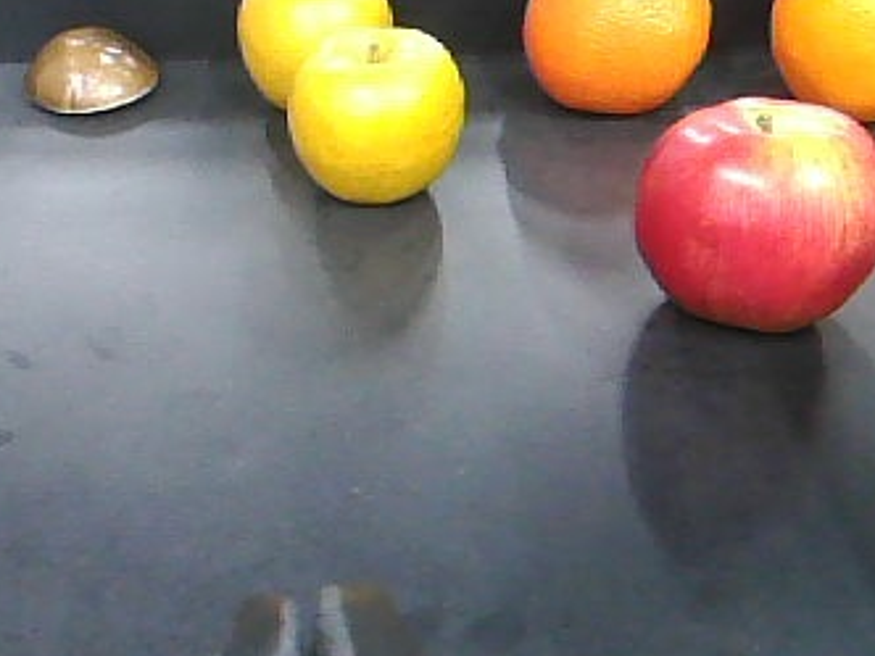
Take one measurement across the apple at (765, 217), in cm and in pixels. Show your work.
Actual size ≈ 9.1 cm
Endpoints: (765, 98), (765, 330)
Size in pixels = 330 - 98 = 232 px
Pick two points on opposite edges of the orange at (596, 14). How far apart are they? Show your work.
Actual size ≈ 9.3 cm
Endpoints: (525, 14), (710, 14)
Size in pixels = 710 - 525 = 185 px
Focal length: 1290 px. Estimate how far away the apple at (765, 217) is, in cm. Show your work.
Distance = focal length * actual size / size in pixels = 1290 * 9.1 / 232 = 50.6 cm
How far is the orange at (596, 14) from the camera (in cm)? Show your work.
Distance = focal length * actual size / size in pixels = 1290 * 9.3 / 185 = 64.8 cm
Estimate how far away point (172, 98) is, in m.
0.734
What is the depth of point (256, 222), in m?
0.619
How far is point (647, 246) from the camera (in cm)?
51.7
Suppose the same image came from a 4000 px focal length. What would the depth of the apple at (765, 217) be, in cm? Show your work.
Distance = focal length * actual size / size in pixels = 4000 * 9.1 / 232 = 156.9 cm
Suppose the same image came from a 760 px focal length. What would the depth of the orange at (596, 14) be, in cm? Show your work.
Distance = focal length * actual size / size in pixels = 760 * 9.3 / 185 = 38.2 cm
